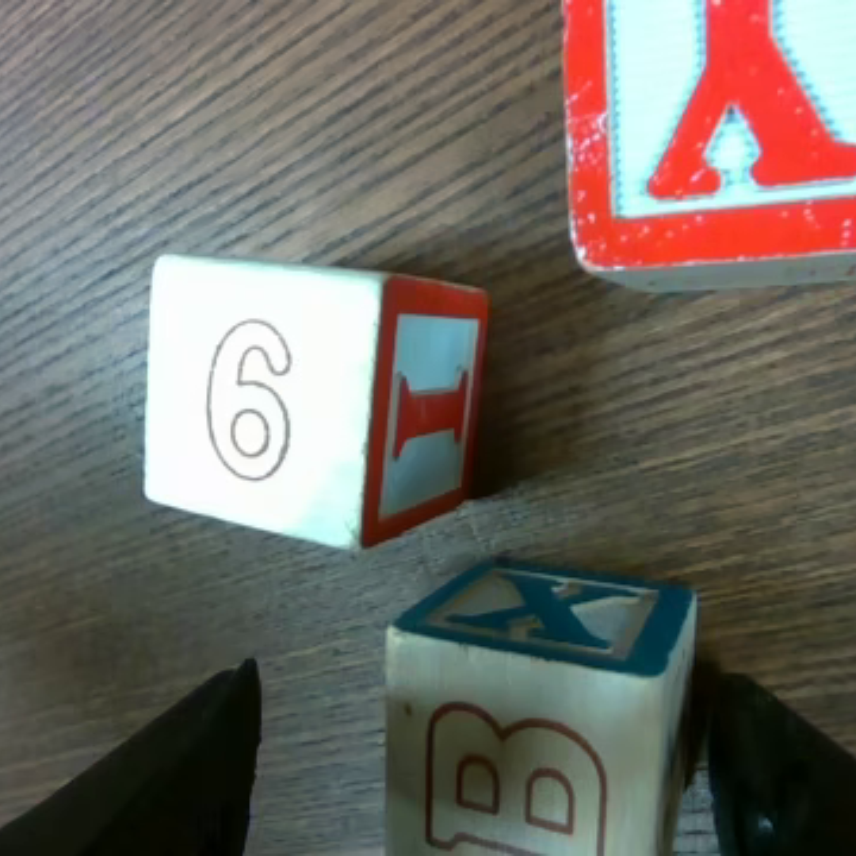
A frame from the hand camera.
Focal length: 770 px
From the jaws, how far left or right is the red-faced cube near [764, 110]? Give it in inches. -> 0.9 to the right
